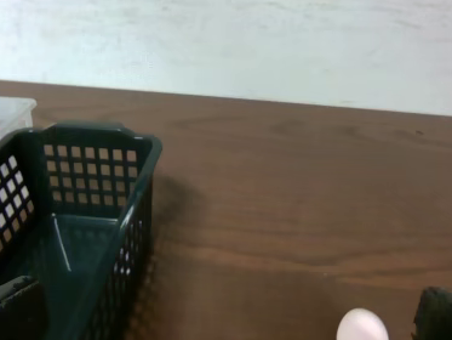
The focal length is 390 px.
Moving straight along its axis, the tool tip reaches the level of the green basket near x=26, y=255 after 18.6 cm.
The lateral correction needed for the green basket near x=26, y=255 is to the left.
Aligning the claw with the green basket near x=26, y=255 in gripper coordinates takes 16.5 cm to the left and 12.4 cm down.
